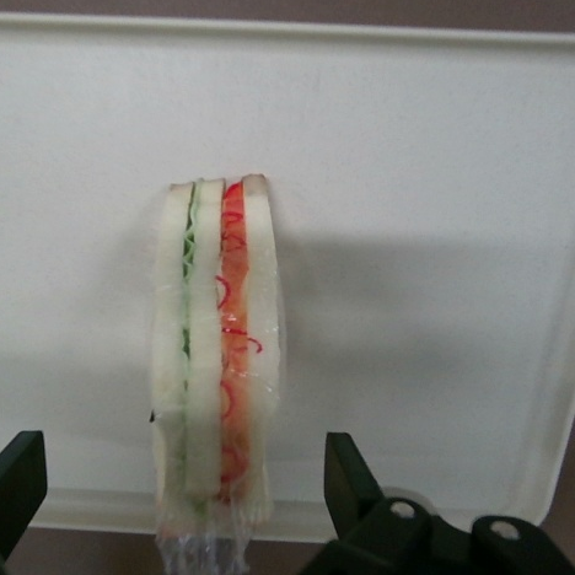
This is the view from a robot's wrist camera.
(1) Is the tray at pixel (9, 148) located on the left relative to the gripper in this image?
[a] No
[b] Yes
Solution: [b]
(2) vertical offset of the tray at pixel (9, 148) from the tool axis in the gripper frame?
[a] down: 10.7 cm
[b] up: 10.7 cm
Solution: [b]
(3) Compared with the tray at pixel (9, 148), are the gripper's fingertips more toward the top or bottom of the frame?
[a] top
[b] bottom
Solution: [b]
